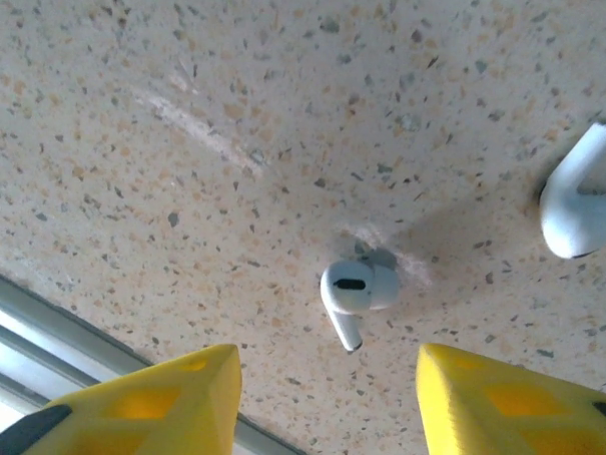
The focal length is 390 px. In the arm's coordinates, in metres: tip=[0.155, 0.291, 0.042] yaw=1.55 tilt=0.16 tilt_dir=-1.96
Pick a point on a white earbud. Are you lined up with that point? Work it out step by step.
White earbud: at (353, 293)
Going straight down, the gripper lands at: (338, 309)
Offset right in the picture ≈ 0.005 m
Offset up in the picture ≈ 0.006 m
Picture right, in the arm's axes = (cos(yaw), sin(yaw)) = (cos(1.55), sin(1.55)) = (0.021, 1.000)
Picture up, in the arm's axes = (-sin(yaw), cos(yaw)) = (-1.000, 0.021)
Move = offset right × picture right + offset up × picture up = 0.005 × (0.021, 1.000) + 0.006 × (-1.000, 0.021) = (-0.006, 0.005) m
Goal = tip + move = (0.155, 0.291) + (-0.006, 0.005) = (0.149, 0.296) m
Length of the move = √((-0.006)² + 0.005²) = 0.008 m
Lined up (within 0.02 m)? 0.008 < 0.02, so yes
